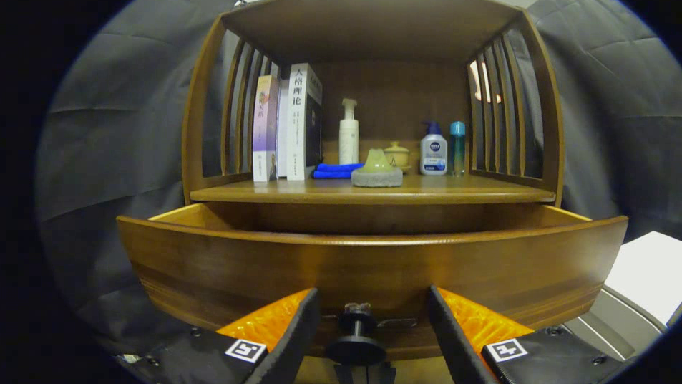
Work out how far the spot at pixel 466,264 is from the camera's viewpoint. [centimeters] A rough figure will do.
Around 12 centimeters

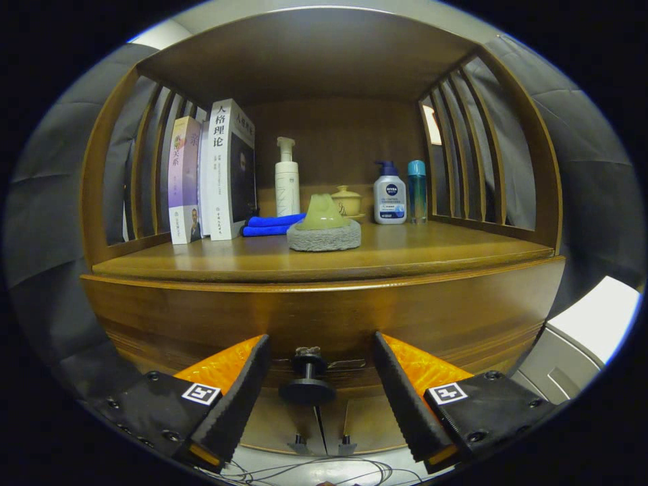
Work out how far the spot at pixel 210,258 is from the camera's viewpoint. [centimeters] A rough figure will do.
Around 18 centimeters

